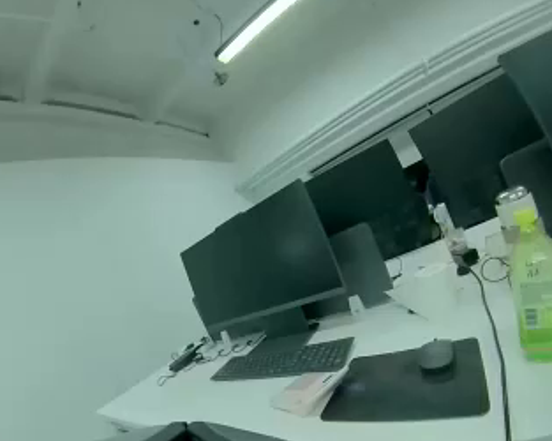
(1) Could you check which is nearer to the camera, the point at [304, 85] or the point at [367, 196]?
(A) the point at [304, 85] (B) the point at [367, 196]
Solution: (B)
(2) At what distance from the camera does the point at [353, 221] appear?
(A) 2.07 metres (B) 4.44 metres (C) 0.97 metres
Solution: (C)
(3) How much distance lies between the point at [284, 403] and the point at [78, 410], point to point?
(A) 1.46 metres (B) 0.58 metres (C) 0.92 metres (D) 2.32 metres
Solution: (A)
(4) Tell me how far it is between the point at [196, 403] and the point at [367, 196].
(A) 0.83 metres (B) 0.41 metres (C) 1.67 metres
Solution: (A)
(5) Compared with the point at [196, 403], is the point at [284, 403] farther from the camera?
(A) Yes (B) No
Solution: (B)
